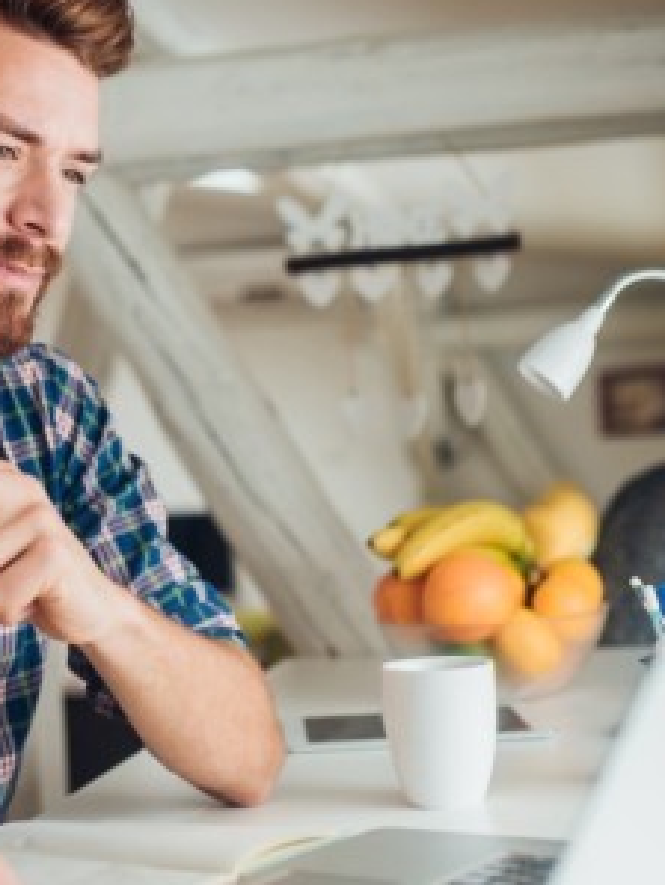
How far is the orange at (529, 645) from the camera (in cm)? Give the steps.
Endpoints: (504, 623), (554, 674)
Actual size ≈ 7.7 cm
Apparent size = √((554 - 504)² + (674 - 623)²) = 71 px
Focal length ≈ 1560 px
Distance = focal length × actual size / apparent size = 1560 × 7.7 / 71 = 169.2 cm
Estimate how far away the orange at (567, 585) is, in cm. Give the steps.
Endpoints: (531, 594), (604, 594)
Actual size ≈ 8.0 cm
Apparent size = 604 - 531 = 73 px
Distance = focal length × actual size / apparent size = 1560 × 8.0 / 73 = 171.0 cm
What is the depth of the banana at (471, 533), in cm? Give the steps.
Endpoints: (392, 562), (533, 541)
Actual size ≈ 16.7 cm
Apparent size = √((533 - 392)² + (562 - 541)²) = 143 px
Distance = focal length × actual size / apparent size = 1560 × 16.7 / 143 = 182.2 cm
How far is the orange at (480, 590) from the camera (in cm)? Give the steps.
Endpoints: (420, 594), (526, 594)
Actual size ≈ 11.6 cm
Apparent size = 526 - 420 = 106 px
Distance = focal length × actual size / apparent size = 1560 × 11.6 / 106 = 170.7 cm
